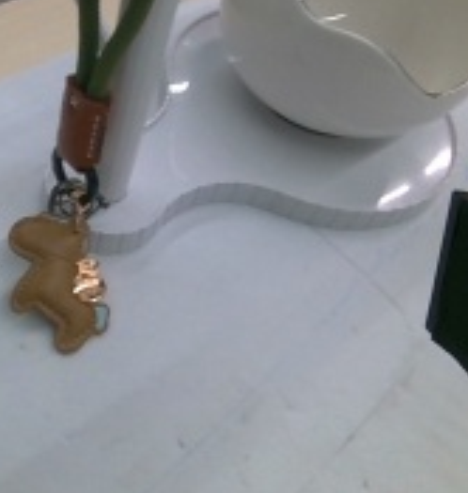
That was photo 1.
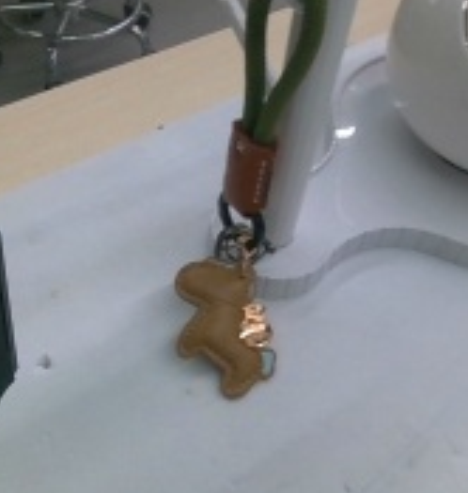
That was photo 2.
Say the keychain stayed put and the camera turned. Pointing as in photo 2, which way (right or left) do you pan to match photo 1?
right

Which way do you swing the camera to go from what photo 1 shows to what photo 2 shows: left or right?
left

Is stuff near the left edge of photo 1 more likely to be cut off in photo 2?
no

